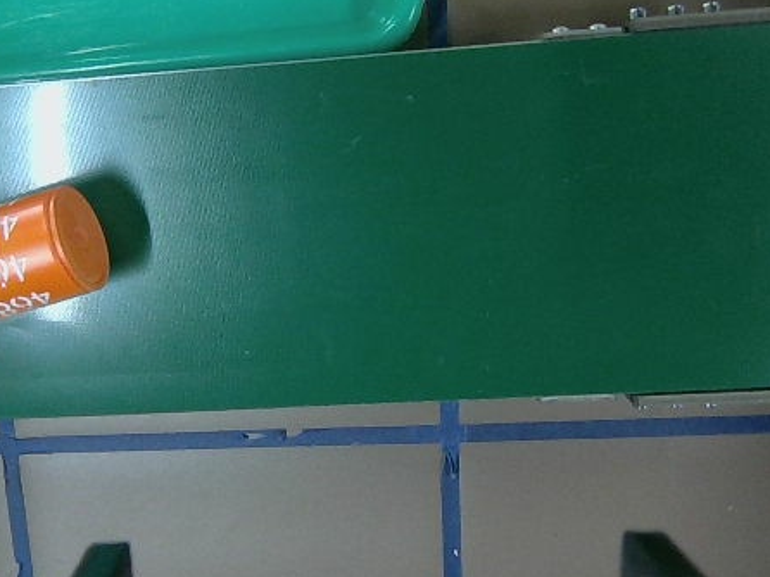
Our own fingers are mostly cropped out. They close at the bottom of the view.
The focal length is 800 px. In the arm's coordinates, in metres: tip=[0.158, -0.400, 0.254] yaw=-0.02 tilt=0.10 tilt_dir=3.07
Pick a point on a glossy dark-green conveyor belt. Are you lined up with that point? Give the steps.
Glossy dark-green conveyor belt: pixel (572, 215)
Where the gripper would land: (383, 352)
Error right in the image ≈ 0.078 m
Error up in the image ≈ 0.058 m
Image right, in the arm's axes = (cos(yaw), sin(yaw)) = (cos(-0.02), sin(-0.02)) = (1.000, -0.020)
Image up, in the arm's axes = (-sin(yaw), cos(yaw)) = (0.020, 1.000)
Move = error right × image right + error up × image up = 0.078 × (1.000, -0.020) + 0.058 × (0.020, 1.000) = (0.079, 0.056) m
Target = tip + move = (0.158, -0.400) + (0.079, 0.056) = (0.237, -0.344) m
Length of the move = √(0.079² + 0.056²) = 0.097 m
Lined up (within 0.02 m)? 0.097 ≥ 0.02, so no
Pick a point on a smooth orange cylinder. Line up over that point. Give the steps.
Smooth orange cylinder: pixel (30, 253)
Where the gripper would land: (383, 352)
Error right in the image ≈ -0.140 m
Error up in the image ≈ 0.048 m
Image right, in the arm's axes = (cos(yaw), sin(yaw)) = (cos(-0.02), sin(-0.02)) = (1.000, -0.020)
Image up, in the arm's axes = (-sin(yaw), cos(yaw)) = (0.020, 1.000)
Move = error right × image right + error up × image up = -0.140 × (1.000, -0.020) + 0.048 × (0.020, 1.000) = (-0.139, 0.051) m
Target = tip + move = (0.158, -0.400) + (-0.139, 0.051) = (0.019, -0.349) m
Length of the move = √((-0.139)² + 0.051²) = 0.148 m
Lined up already (within 0.02 m)? 0.148 ≥ 0.02, so no
